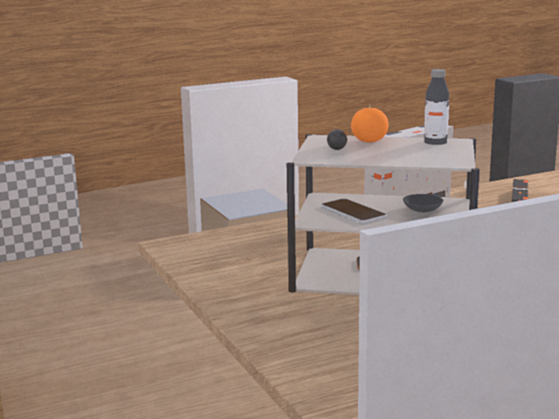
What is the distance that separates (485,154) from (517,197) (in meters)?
3.618

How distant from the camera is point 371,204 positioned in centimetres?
196.6

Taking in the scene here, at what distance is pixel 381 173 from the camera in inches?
88.83

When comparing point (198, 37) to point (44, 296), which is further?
point (198, 37)

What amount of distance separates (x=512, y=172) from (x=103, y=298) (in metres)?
1.936

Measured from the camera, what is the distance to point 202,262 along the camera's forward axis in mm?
2044

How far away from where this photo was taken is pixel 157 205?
4956 millimetres

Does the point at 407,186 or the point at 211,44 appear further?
the point at 211,44

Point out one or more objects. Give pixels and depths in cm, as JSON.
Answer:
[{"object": "bottle", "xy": [437, 109], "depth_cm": 188.1}, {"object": "bowl", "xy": [423, 202], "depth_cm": 195.2}]

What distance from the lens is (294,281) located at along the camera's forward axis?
6.106 ft

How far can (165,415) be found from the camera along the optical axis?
2.840m

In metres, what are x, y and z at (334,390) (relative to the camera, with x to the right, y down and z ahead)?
(0.094, 0.307, 1.476)

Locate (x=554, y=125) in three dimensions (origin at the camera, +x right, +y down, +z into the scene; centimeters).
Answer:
(128.0, -39.3, 406.2)

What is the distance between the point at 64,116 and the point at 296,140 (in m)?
1.499

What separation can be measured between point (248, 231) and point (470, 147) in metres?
0.637

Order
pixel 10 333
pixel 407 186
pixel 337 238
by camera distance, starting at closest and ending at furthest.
pixel 337 238 → pixel 407 186 → pixel 10 333

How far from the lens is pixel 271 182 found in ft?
14.366

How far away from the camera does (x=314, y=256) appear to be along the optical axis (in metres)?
2.053
